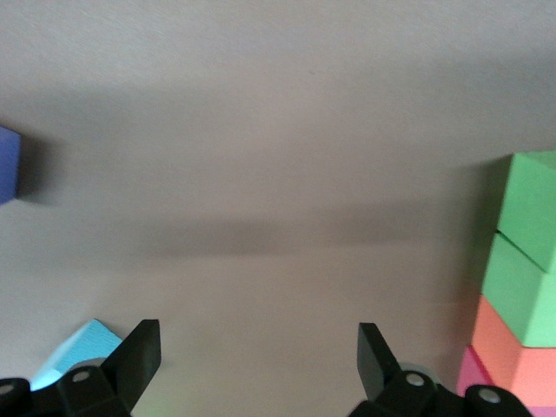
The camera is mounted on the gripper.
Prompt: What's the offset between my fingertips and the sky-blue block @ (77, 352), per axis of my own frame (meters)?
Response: left: 0.171m / down: 0.075m / forward: 0.128m

